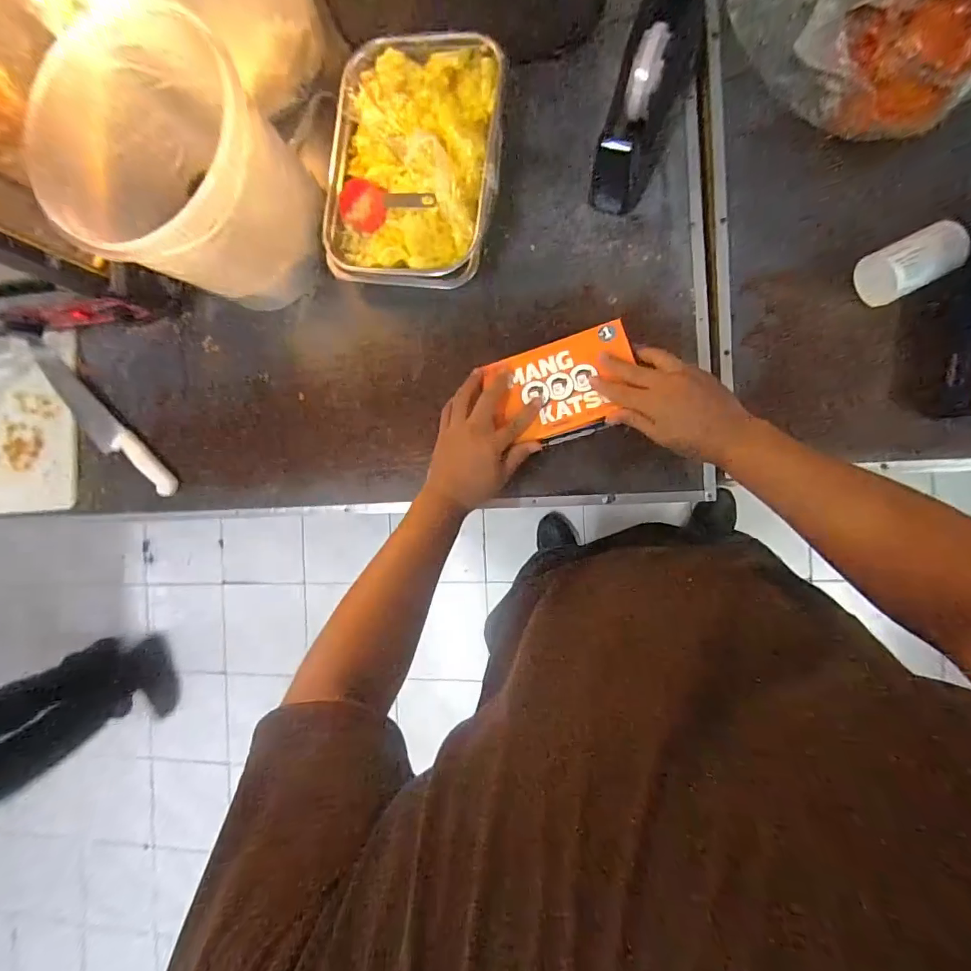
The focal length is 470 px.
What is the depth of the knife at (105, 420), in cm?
71.6
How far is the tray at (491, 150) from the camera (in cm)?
59.6
